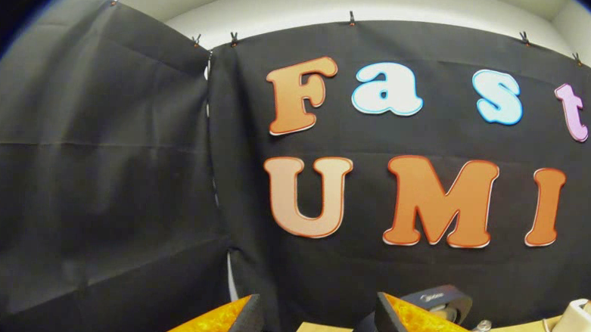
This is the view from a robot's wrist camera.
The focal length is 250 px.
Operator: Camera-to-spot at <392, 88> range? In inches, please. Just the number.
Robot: 28.6
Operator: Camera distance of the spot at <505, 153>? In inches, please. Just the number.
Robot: 21.9
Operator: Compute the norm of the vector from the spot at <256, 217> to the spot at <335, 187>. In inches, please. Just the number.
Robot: 14.9
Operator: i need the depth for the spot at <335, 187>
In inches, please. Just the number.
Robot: 30.7
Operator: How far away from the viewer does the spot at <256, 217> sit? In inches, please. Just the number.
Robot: 37.8
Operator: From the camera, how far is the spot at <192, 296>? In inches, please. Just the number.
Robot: 26.4
